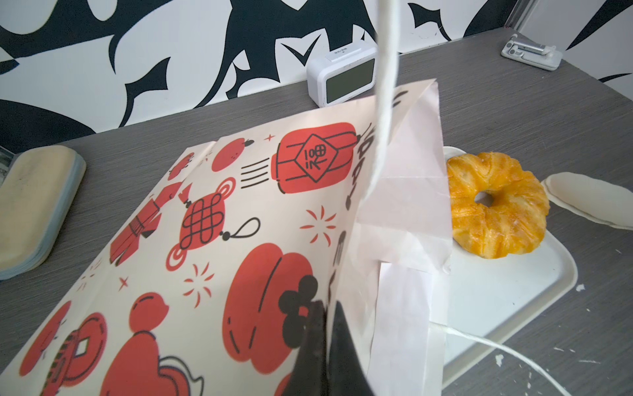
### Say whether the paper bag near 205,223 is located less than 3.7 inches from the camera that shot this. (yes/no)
No.

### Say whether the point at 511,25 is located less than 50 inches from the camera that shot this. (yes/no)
Yes.

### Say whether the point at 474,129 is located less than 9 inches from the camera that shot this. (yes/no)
No.

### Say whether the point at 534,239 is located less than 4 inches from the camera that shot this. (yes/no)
No.

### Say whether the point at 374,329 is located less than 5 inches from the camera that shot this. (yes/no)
Yes.

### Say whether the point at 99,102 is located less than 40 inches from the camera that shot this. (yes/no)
Yes.

